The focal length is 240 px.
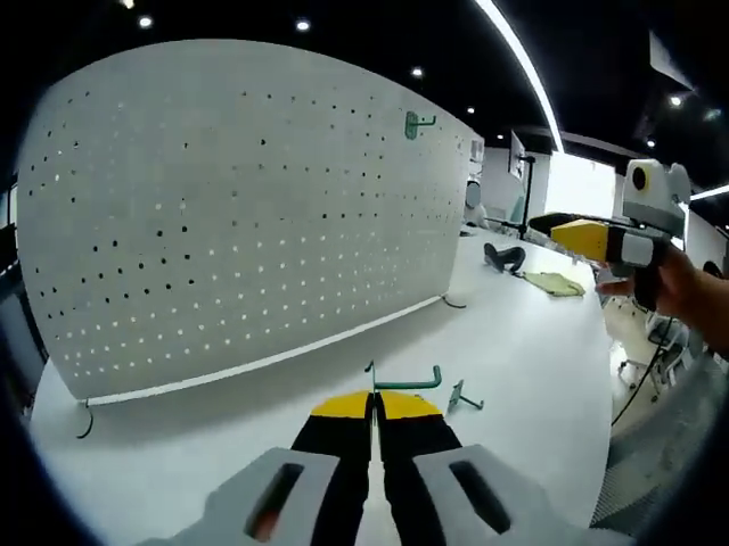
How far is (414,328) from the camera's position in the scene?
39.4 cm

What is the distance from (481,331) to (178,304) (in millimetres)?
451

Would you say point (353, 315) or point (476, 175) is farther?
point (476, 175)

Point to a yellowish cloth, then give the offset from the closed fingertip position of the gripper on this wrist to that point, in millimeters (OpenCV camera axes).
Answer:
[554,283], offset (645, -33, 538)

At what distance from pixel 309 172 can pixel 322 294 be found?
149mm

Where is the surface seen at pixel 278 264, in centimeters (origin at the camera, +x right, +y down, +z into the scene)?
(-9.9, -1.5, 24.7)

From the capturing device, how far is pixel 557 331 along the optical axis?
15.64 inches

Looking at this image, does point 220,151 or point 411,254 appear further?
point 411,254

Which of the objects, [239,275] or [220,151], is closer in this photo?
[220,151]

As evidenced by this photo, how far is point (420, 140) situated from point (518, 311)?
0.426 m

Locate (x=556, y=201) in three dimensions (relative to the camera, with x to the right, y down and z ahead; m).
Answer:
(4.044, -1.671, 3.878)

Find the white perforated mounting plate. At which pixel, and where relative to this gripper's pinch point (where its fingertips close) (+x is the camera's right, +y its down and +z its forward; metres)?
(229, 205), offset (-0.129, -0.119, 0.066)

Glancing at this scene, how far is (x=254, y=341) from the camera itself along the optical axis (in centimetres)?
25.6

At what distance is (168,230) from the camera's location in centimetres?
15.7

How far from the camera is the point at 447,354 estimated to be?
0.332 metres

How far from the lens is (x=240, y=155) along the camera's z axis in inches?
7.04

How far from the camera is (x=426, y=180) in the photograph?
35.4 cm

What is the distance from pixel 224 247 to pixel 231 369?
0.156 meters

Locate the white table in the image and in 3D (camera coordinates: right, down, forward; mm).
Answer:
(514,340), at (259, 111, 368)

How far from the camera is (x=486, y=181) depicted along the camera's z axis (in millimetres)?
4630

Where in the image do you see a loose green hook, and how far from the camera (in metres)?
(461,397), 0.241 metres
